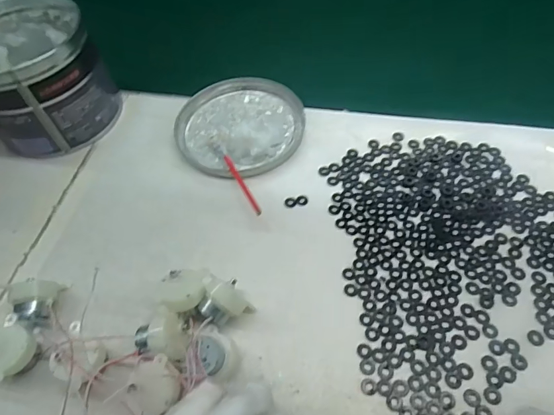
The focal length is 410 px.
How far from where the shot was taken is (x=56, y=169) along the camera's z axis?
0.406 m

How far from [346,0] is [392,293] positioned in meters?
0.794

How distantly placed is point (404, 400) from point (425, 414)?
0.014m

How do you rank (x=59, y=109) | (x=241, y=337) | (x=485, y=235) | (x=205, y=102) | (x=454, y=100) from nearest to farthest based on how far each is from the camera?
(x=241, y=337)
(x=485, y=235)
(x=59, y=109)
(x=205, y=102)
(x=454, y=100)

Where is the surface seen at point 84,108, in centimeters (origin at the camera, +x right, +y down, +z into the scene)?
(-18.7, -9.7, 40.4)

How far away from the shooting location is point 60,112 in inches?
15.29

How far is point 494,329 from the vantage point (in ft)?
0.953

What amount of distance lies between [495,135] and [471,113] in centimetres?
58.3

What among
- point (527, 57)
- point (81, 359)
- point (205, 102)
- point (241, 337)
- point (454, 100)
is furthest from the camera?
point (454, 100)

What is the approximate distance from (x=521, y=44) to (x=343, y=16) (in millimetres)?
377

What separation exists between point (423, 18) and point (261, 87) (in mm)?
629

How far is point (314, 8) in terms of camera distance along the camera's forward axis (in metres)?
0.904

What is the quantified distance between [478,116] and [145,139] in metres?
0.770

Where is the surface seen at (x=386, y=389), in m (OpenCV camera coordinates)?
(0.074, 0.121, 0.275)

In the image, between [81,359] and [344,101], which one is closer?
[81,359]

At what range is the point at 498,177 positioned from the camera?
0.363 metres

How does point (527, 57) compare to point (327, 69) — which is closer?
point (527, 57)

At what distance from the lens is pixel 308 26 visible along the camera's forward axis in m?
0.915

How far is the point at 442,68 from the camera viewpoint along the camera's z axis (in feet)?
3.007

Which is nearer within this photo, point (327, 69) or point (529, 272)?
point (529, 272)

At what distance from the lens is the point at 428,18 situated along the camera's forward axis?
2.927ft

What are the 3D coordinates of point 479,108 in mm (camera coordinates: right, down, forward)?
(453, -223, 899)

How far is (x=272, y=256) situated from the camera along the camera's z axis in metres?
0.343
